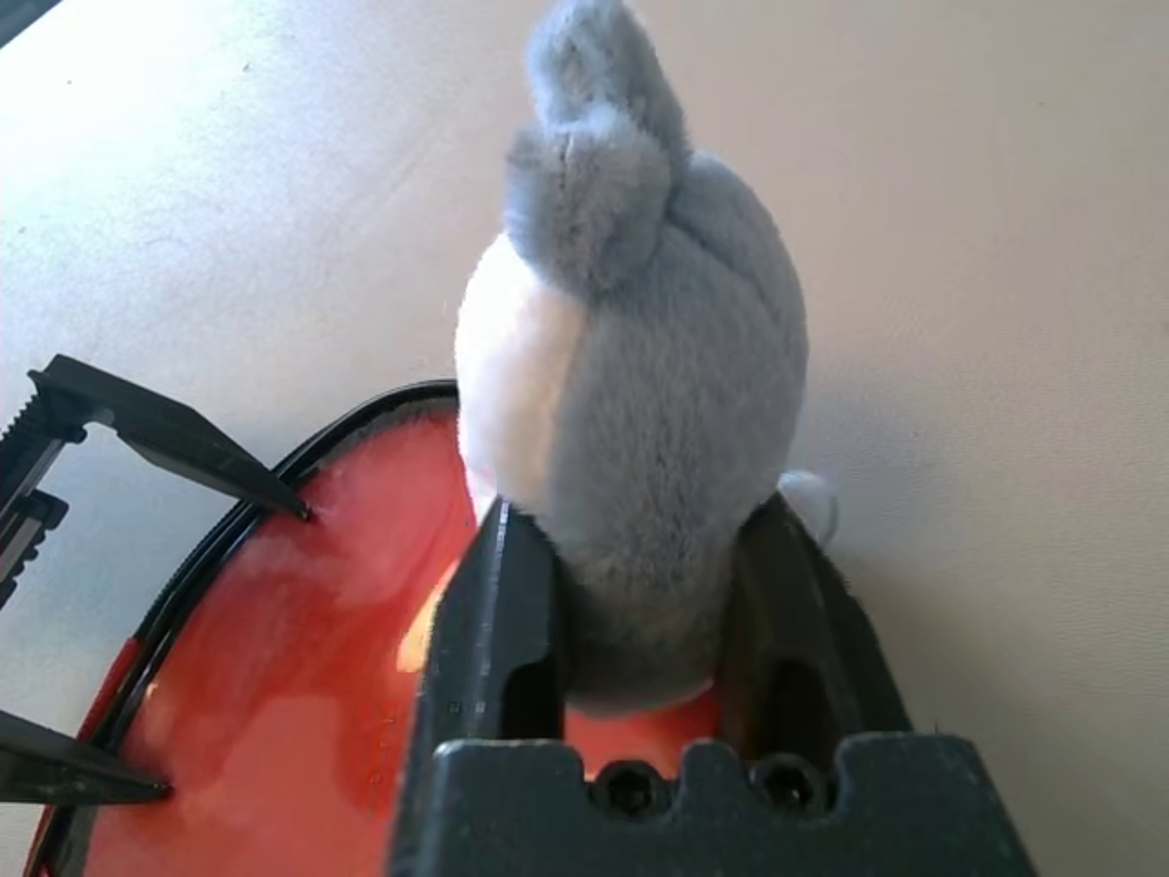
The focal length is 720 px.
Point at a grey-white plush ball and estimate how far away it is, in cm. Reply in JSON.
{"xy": [640, 346], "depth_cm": 9.2}
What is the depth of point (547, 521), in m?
0.099
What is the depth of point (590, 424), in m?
0.094
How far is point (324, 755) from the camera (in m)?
0.172
